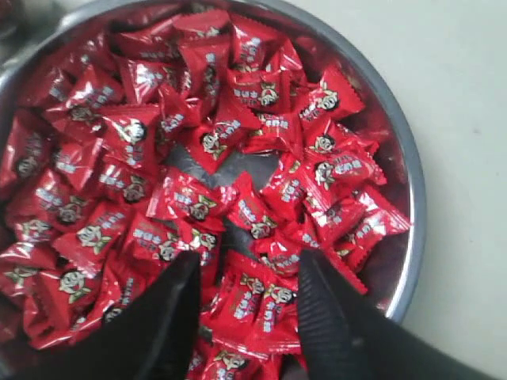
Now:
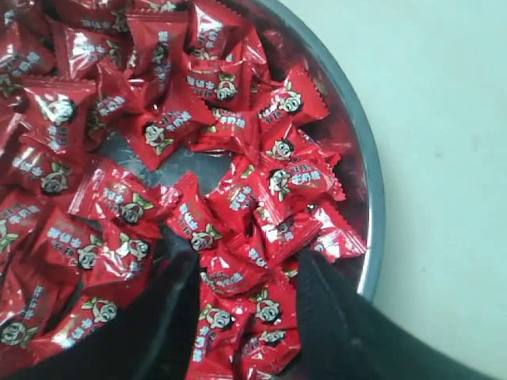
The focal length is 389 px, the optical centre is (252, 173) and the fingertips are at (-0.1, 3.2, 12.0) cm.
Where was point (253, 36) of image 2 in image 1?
[288, 46]
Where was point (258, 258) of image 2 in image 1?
[311, 241]
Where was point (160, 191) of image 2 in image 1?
[220, 191]
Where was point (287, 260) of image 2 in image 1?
[338, 240]
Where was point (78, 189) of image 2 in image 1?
[153, 196]
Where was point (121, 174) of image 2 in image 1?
[187, 180]
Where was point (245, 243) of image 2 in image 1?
[298, 229]
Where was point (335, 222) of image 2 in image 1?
[379, 203]
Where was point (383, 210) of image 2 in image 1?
[423, 190]
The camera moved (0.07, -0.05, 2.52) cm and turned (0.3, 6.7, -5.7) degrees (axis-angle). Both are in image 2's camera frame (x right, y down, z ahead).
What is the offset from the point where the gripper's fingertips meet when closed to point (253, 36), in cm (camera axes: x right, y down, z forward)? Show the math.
In image 1: (288, 46)
Lens distortion: small
With the camera's turn undone = (288, 46) rotated by (-0.3, -6.7, 5.7) degrees = (255, 51)
Parallax in y = 51 − 36 = 15 px
Pixels from centre = 51 − 173 = -122 px
Depth = (focal length × move down − pixels from centre × move ahead) / parallax = (389 × (-0.05) − (-122) × 2.52) / 15 = (-19.45 − (-307.44)) / 15 = 287.99 / 15 = 19.2 cm
Right of the camera = (x − centre x) × depth / focal length = (253 − 252) × 19.2 / 389 = 0.0 cm
Down from the camera = (y − centre y) × depth / focal length = (36 − 173) × 19.2 / 389 = -6.8 cm
Offset = (right, down, depth) − fingertips = (0.0, -6.8, 19.2) − (-0.1, 3.2, 12.0) = (0.1, -10.0, 7.2) cm
Would the fingertips close on that exact spot? no
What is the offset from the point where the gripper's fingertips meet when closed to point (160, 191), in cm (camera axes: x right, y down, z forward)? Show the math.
In image 1: (220, 191)
Lens distortion: small
With the camera's turn undone = (220, 191) rotated by (-0.3, -6.7, 5.7) degrees = (172, 188)
Parallax in x = 172 − 160 = 12 px
Pixels from centre = 172 − 252 = -80 px
Depth = (focal length × move right − pixels from centre × move ahead) / parallax = (389 × 0.07 − (-80) × 2.52) / 12 = (27.23 − (-201.6)) / 12 = 228.83 / 12 = 19.1 cm
Right of the camera = (x − centre x) × depth / focal length = (160 − 252) × 19.1 / 389 = -4.5 cm
Down from the camera = (y − centre y) × depth / focal length = (191 − 173) × 19.1 / 389 = 0.9 cm
Offset = (right, down, depth) − fingertips = (-4.5, 0.9, 19.1) − (-0.1, 3.2, 12.0) = (-4.4, -2.3, 7.1) cm
Would the fingertips close on that exact spot? no
